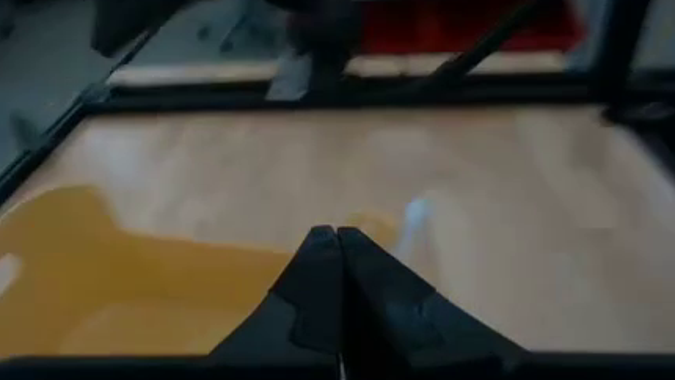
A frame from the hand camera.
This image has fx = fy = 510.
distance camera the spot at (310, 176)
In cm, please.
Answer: 57.6 centimeters or so.
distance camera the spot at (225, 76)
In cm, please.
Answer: 79.3 centimeters or so.
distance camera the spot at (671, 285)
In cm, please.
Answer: 44.3 centimeters or so.
